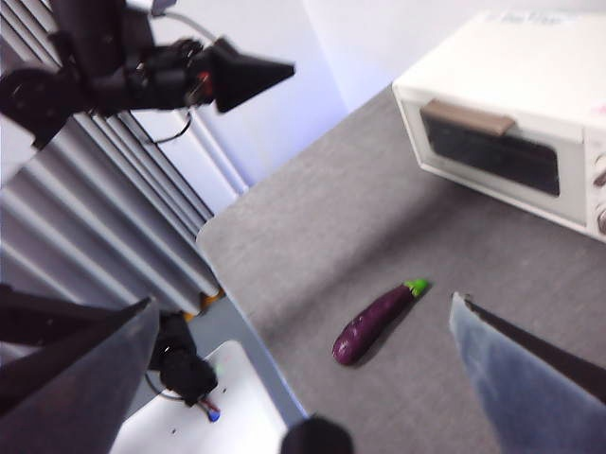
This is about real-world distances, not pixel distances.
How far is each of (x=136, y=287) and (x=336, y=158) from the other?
1143mm

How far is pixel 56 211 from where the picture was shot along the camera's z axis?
57.68 inches

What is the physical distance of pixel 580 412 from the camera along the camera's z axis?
81mm

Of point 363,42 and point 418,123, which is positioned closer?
point 418,123

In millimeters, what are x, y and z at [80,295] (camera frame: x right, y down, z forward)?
(-858, 261, 1599)

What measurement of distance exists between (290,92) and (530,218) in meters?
1.157

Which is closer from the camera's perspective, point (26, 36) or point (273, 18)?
point (26, 36)

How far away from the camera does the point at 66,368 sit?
0.279ft

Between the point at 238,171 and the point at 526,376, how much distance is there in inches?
63.34

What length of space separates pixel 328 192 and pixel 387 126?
21.6cm

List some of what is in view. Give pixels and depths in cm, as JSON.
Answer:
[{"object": "cream Toshiba oven", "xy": [511, 142], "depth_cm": 54.1}, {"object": "eggplant", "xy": [378, 317], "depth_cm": 57.7}]

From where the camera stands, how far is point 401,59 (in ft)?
4.063

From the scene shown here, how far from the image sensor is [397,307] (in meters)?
0.589

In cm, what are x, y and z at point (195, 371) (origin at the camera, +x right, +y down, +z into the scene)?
(-16.5, 20.9, 61.5)

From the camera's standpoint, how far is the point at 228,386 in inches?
25.29

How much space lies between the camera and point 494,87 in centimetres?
53.3

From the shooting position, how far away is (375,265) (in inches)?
27.02

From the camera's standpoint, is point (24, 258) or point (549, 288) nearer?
point (549, 288)
